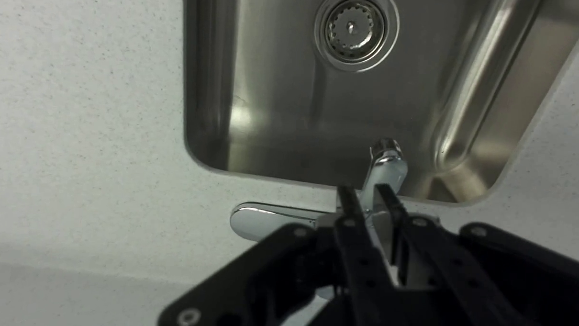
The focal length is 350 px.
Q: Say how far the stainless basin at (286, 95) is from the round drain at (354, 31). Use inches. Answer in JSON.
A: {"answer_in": 5.2}
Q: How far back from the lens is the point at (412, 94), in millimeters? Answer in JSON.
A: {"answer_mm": 530}
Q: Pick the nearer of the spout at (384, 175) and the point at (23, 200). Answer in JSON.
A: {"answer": "spout at (384, 175)"}
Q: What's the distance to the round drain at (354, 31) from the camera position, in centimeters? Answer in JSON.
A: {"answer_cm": 49.4}
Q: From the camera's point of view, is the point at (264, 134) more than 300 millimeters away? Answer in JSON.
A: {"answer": true}
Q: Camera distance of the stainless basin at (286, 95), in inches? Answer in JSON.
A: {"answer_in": 21.0}
